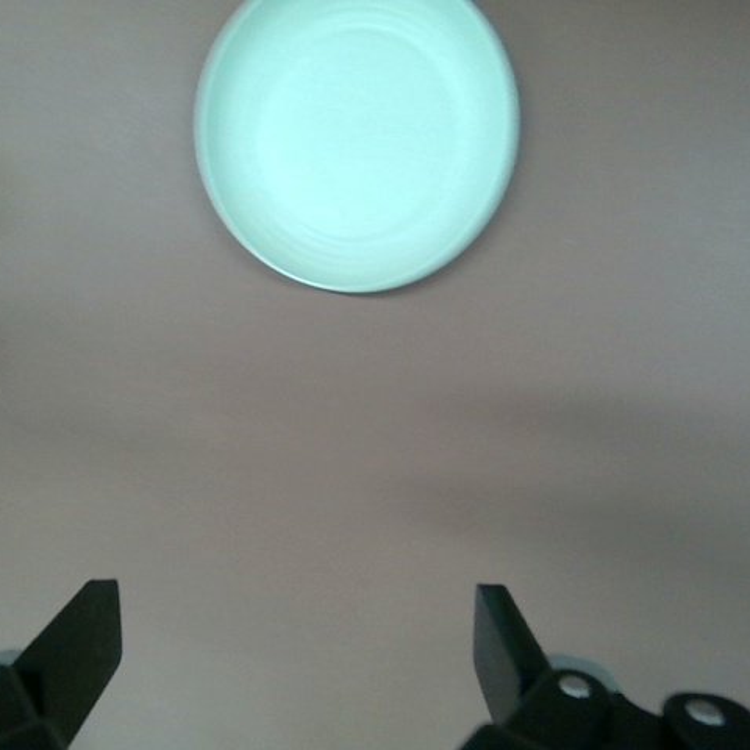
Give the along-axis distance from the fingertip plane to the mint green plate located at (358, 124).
31.3cm.
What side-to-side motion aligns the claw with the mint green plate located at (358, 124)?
Right by 2.5cm.
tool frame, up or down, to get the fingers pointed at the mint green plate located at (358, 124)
Up.
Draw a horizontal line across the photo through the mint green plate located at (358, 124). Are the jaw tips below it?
Yes.
